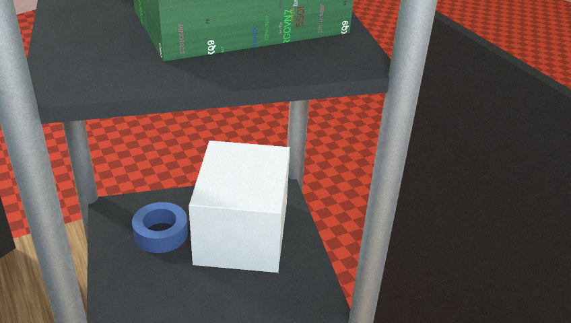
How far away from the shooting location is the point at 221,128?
94.33 inches

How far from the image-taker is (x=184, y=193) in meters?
0.661

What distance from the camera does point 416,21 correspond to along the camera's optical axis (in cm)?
34.7

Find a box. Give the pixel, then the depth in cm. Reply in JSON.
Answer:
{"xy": [240, 206], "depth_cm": 53.4}

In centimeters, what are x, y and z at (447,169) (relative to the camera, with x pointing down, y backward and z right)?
(1.4, -109.1, 28.6)

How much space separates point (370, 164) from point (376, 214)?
6.017 feet

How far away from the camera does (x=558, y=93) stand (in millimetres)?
838

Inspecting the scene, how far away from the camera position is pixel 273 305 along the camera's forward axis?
54.4 centimetres

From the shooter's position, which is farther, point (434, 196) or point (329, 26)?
point (434, 196)

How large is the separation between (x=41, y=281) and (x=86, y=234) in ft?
0.889

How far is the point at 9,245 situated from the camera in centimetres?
91.9

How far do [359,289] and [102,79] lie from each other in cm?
25.4

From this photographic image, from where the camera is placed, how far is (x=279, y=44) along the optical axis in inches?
16.05

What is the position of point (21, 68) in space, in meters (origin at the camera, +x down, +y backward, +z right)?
(-0.047, -0.312, -0.133)

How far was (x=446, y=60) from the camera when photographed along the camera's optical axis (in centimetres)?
102.1

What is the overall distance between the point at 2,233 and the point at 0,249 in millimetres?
26

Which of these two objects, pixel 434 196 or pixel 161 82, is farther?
pixel 434 196

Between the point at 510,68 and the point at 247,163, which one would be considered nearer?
the point at 247,163
